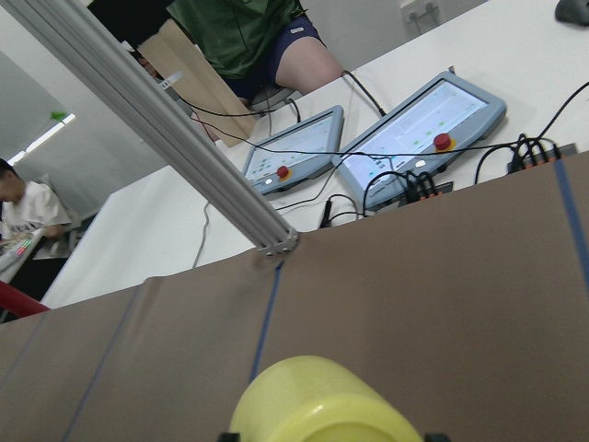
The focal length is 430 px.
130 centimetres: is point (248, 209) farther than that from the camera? no
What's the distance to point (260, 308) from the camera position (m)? Estimated at 0.646 metres.
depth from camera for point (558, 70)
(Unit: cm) Approximately 73.9 centimetres.
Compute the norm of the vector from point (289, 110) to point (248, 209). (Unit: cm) Roughly 73.4 centimetres.
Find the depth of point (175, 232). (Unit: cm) It's roughly 123.0 centimetres from the lens.
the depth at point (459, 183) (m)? Roughly 0.707 metres from the viewpoint.
